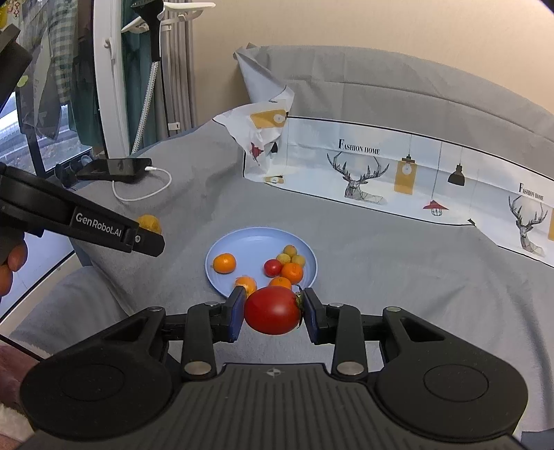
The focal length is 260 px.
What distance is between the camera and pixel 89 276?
1.080 ft

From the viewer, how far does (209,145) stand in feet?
1.889

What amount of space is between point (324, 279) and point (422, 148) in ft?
1.634

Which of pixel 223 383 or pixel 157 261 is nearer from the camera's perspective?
pixel 223 383

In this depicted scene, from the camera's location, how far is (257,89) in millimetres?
724

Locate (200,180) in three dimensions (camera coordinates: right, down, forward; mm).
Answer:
(-156, -109, 524)

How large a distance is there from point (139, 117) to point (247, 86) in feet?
1.628

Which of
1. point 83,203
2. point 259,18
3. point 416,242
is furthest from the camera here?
point 259,18

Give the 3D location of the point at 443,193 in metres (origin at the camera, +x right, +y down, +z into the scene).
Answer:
(0.500, -0.115, 0.647)

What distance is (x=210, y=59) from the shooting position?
3.031ft

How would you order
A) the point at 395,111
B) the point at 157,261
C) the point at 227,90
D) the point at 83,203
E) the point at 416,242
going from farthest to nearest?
the point at 227,90 > the point at 395,111 > the point at 416,242 > the point at 157,261 > the point at 83,203

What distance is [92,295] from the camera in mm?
303

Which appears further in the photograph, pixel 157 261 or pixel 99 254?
pixel 157 261

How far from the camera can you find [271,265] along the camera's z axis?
1.431ft

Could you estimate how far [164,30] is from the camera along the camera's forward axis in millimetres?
624

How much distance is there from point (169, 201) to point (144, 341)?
428 millimetres

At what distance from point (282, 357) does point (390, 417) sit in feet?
1.031

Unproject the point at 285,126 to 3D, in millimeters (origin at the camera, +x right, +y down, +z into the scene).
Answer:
(31, -328, 754)

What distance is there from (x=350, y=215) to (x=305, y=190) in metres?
0.156

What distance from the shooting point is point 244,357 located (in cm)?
32.3

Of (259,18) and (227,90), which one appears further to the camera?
(227,90)

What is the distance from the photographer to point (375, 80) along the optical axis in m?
0.611

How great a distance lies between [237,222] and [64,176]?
7.306ft
